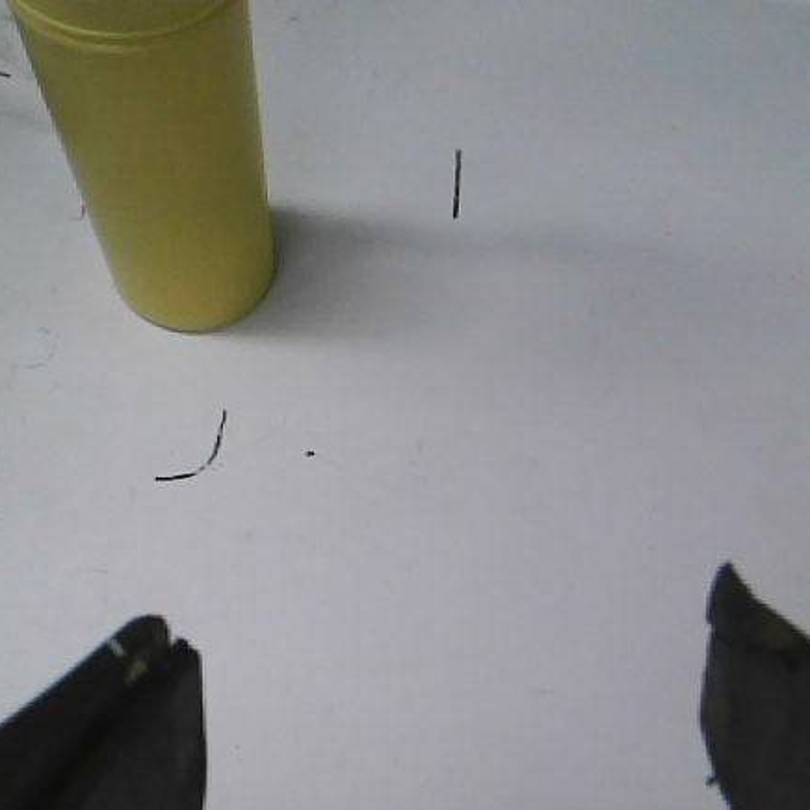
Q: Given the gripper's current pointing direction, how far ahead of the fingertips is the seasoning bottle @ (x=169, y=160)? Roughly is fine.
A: 19 centimeters in the pointing direction.
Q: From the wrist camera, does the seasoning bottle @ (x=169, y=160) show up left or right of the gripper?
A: I'd say left.
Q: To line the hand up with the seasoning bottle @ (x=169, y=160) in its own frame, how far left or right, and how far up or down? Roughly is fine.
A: Move the gripper 8 centimeters to the left and 5 centimeters up.
